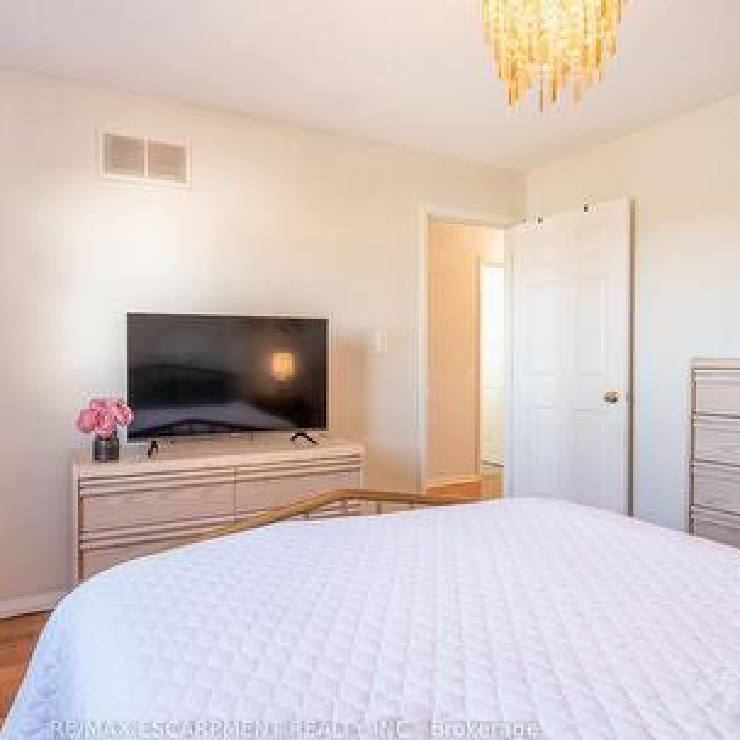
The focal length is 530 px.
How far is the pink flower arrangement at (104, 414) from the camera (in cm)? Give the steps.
Endpoints: (76, 416), (133, 416)
True size ≈ 24.6 cm
Apparent size = 133 − 76 = 57 px
Distance from the camera = focal length × true size ÷ apparent size = 530 × 24.6 ÷ 57 = 228.7 cm
